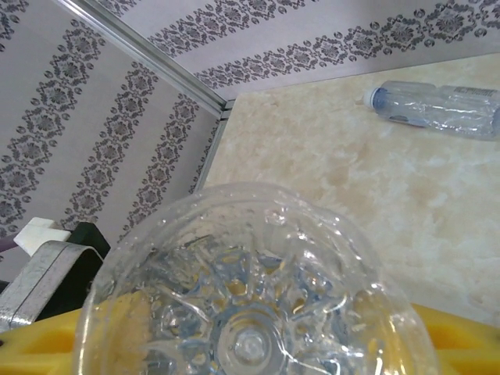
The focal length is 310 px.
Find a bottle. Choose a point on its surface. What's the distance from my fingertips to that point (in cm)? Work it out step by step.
Where the fingertips would meet: pixel (252, 306), depth ≈ 9.3 cm
Bottle: pixel (461, 111), depth ≈ 37.8 cm
Forward = object depth - fingertip depth = 37.8 - 9.3 = 28.5 cm
Right of the fingertips ≈ 26.2 cm
Down from the fingertips ≈ -13.4 cm
Straight-line distance = √(forward² + right² + down²) = √(28.5² + 26.2² + (-13.4)²) = 41.0 cm
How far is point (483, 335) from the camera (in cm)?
6.6
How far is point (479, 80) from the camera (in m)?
0.417
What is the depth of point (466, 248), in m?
0.362
